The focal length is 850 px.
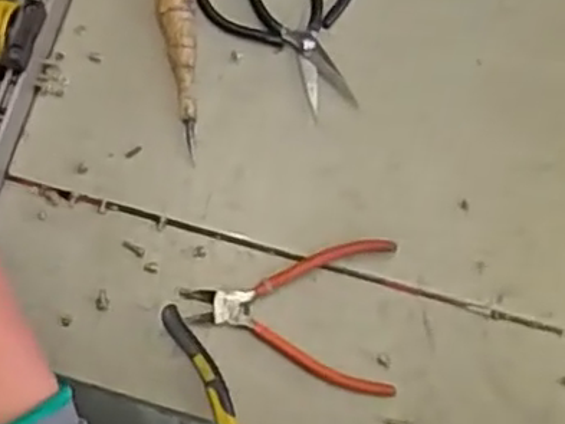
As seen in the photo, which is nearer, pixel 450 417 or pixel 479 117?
pixel 450 417

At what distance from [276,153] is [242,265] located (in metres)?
0.09

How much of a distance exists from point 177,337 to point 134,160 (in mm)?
138

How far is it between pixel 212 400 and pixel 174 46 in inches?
10.46

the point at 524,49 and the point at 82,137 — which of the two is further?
the point at 524,49

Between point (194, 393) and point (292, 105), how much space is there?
22.8 cm

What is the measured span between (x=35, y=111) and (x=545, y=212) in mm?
388

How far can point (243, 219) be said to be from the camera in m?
0.64

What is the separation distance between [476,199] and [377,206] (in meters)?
0.07

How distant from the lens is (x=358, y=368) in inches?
24.22

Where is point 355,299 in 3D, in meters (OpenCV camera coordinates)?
(0.051, 0.063, 0.628)

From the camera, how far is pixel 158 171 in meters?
0.64

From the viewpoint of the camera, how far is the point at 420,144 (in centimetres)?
65.9

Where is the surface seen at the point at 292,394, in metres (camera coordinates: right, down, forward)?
(0.006, 0.126, 0.602)

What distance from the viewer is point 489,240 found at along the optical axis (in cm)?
64.7

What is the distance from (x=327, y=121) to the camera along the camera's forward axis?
2.165 feet

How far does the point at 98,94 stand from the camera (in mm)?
650

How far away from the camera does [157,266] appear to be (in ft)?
2.04

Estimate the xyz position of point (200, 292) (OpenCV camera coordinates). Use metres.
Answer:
(-0.059, 0.058, 0.614)

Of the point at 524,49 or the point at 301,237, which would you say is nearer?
the point at 301,237

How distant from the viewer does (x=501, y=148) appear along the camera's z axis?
66.8 centimetres
